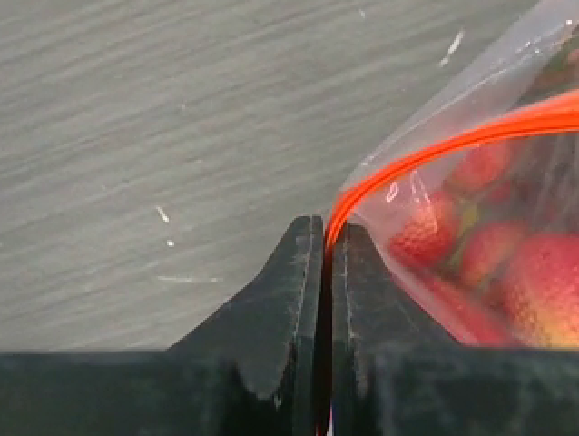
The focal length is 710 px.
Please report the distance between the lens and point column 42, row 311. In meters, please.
0.412 meters.
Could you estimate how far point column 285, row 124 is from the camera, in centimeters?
40.0 centimeters.
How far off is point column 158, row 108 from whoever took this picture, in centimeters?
41.8 centimeters.
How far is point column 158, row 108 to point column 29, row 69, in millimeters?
91 millimeters.
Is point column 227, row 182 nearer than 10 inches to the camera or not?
No.
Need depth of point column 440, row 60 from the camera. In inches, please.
15.2 inches.
